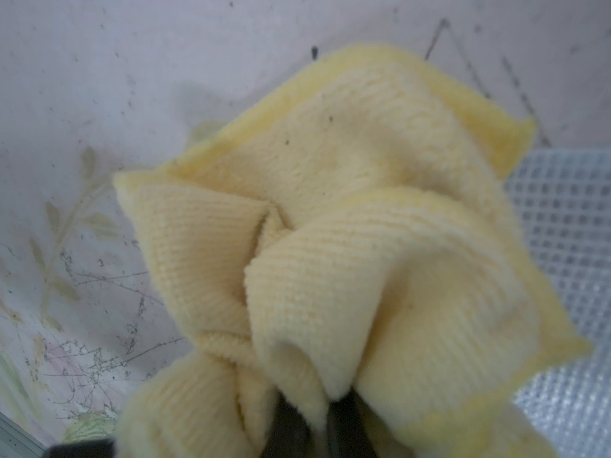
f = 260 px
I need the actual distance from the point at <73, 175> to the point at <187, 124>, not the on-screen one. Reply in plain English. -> Measured point to point, the point at <73, 175> and the point at <187, 124> are 84 millimeters apart.
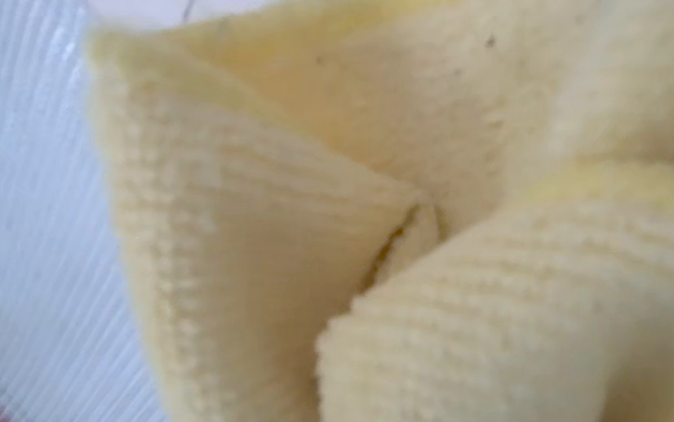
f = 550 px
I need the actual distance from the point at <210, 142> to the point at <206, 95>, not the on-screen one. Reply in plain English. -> Measured point to point, the point at <210, 142> and the point at <206, 95> are 5 millimeters apart.
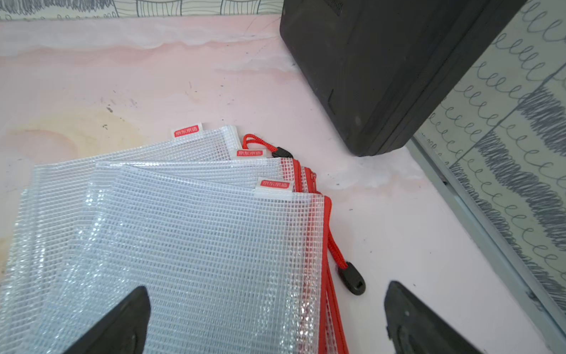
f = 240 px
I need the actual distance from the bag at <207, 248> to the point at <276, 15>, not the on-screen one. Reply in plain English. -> Measured point to point, the bag at <207, 248> and the point at <276, 15> are 398 millimeters apart.
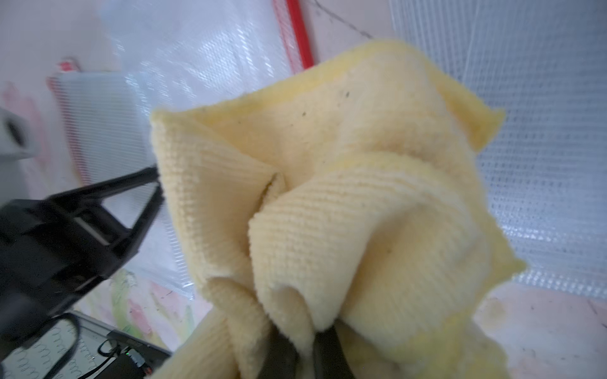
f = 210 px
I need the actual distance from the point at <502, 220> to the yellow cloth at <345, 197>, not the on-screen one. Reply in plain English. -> Measured point to point, the point at <502, 220> and the yellow cloth at <345, 197> are 109 millimeters apart.
